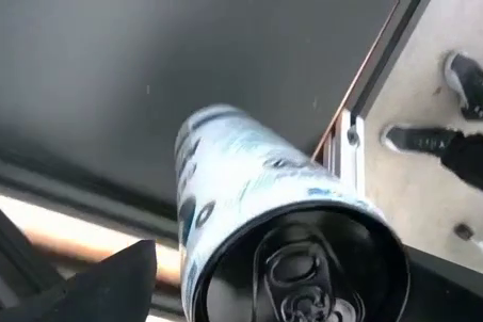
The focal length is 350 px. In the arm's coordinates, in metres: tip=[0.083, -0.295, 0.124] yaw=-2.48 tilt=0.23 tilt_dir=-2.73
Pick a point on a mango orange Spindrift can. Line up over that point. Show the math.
Mango orange Spindrift can: pixel (296, 270)
Spot straight below the gripper: (264, 255)
Error right in the picture ≈ -0.001 m
Error up in the picture ≈ 0.013 m, after correcting for the viewing angle (in raw pixels, the point is below the landing spot)
Picture right, in the arm's axes = (cos(yaw), sin(yaw)) = (cos(-2.48), sin(-2.48)) = (-0.789, -0.614)
Picture up, in the arm's axes = (-sin(yaw), cos(yaw)) = (0.614, -0.789)
Move = error right × picture right + error up × picture up = -0.001 × (-0.789, -0.614) + 0.013 × (0.614, -0.789) = (0.009, -0.010) m
Goal = tip + move = (0.083, -0.295) + (0.009, -0.010) = (0.092, -0.305) m
Length of the move = √(0.009² + (-0.010)²) = 0.013 m
Already lined up (within 0.02 m)? 0.013 < 0.02, so yes
